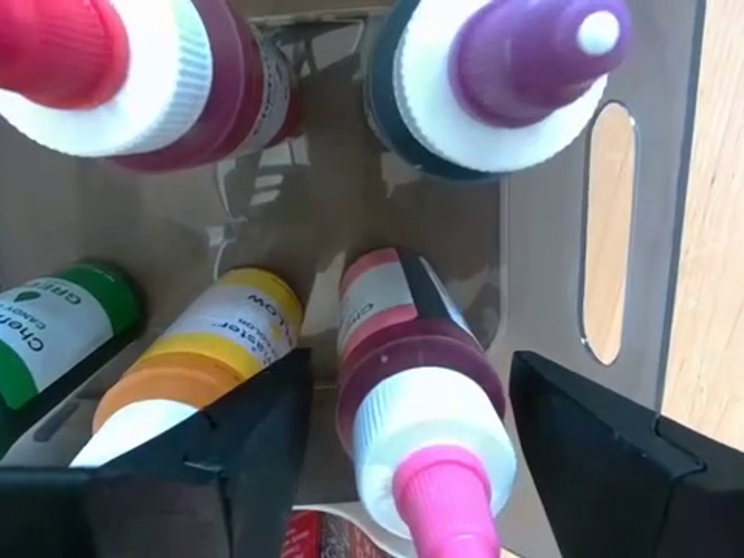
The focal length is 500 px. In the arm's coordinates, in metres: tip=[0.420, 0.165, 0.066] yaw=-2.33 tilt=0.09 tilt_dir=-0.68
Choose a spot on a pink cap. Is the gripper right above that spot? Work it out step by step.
Pink cap: at (440, 478)
Going straight down, the gripper lands at: (410, 371)
Offset right in the image ≈ 0.000 m
Offset up in the image ≈ 0.003 m
Image right, in the arm's axes = (cos(yaw), sin(yaw)) = (cos(-2.33), sin(-2.33)) = (-0.688, -0.725)
Image up, in the arm's axes = (-sin(yaw), cos(yaw)) = (0.725, -0.688)
Move = offset right · image right + offset up · image up = 0.000 · (-0.688, -0.725) + 0.003 · (0.725, -0.688) = (0.002, -0.002) m
Target = tip + move = (0.420, 0.165) + (0.002, -0.002) = (0.422, 0.163) m
Distance to move = √(0.002² + (-0.002)²) = 0.003 m
Lined up (within 0.02 m)? 0.003 < 0.02, so yes
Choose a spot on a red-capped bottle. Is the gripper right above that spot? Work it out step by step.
Red-capped bottle: at (148, 84)
Going straight down, the gripper lands at: (410, 371)
Offset right in the image ≈ -0.037 m
Offset up in the image ≈ 0.055 m
Image right, in the arm's axes = (cos(yaw), sin(yaw)) = (cos(-2.33), sin(-2.33)) = (-0.688, -0.725)
Image up, in the arm's axes = (-sin(yaw), cos(yaw)) = (0.725, -0.688)
Move = offset right · image right + offset up · image up = -0.037 · (-0.688, -0.725) + 0.055 · (0.725, -0.688) = (0.065, -0.011) m
Target = tip + move = (0.420, 0.165) + (0.065, -0.011) = (0.485, 0.154) m
Distance to move = √(0.065² + (-0.011)²) = 0.066 m
Lined up (within 0.02 m)? 0.066 ≥ 0.02, so no
